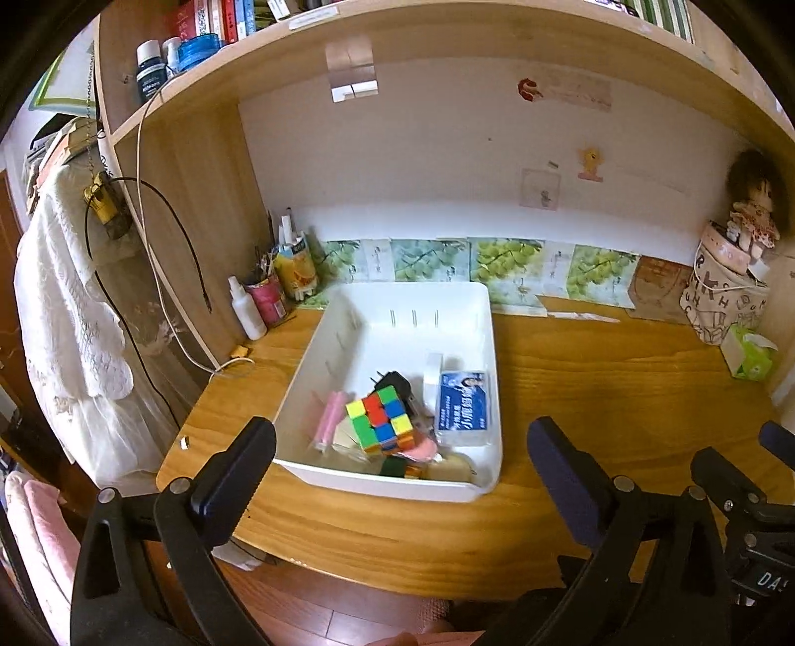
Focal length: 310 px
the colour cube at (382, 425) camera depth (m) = 0.298
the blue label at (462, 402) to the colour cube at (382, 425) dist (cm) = 9.7
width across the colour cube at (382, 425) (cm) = 5.6
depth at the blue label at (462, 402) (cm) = 33.6
